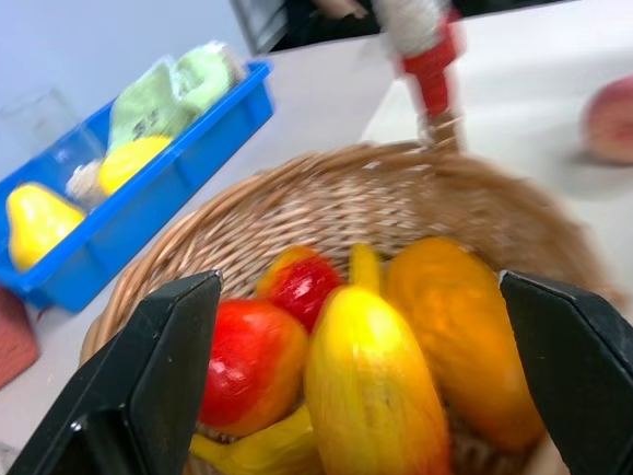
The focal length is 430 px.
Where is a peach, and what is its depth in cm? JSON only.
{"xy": [631, 115], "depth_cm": 27.0}
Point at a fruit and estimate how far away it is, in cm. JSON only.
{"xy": [259, 344], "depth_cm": 19.8}
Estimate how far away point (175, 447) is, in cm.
7.3
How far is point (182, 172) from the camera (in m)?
0.437
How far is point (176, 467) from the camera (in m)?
0.073
